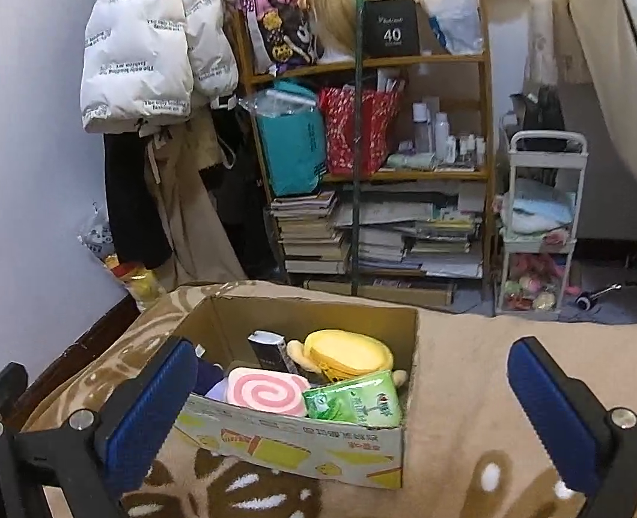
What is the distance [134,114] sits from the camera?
2.374 feet

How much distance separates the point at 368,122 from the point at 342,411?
0.834 m

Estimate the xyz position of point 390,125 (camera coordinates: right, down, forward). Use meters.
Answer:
(0.200, -0.378, 0.991)

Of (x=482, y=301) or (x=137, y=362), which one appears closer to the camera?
(x=137, y=362)

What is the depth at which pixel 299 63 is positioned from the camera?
95.7 cm

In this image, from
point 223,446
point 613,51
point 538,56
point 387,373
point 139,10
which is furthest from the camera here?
point 538,56

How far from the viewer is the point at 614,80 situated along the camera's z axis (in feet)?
1.760

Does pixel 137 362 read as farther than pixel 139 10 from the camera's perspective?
No

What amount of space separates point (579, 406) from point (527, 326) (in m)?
0.442

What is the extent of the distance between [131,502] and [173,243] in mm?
964

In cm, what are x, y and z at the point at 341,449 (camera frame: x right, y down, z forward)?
(1.5, 15.0, 26.5)

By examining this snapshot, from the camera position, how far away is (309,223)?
114.7cm

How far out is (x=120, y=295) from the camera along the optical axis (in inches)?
51.41

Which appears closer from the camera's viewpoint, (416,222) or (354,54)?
(354,54)

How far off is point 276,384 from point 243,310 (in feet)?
0.421

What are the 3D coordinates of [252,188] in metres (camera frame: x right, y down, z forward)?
(-0.228, -0.237, 1.238)

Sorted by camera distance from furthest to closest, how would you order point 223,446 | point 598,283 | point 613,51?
point 598,283 → point 613,51 → point 223,446

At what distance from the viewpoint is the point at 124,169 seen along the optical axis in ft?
3.202

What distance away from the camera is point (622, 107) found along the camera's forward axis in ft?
1.799

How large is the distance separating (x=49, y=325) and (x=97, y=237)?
36.8 centimetres

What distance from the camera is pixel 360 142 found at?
92.8 cm

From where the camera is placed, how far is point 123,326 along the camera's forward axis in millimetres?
1299

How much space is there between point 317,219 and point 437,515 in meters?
0.946
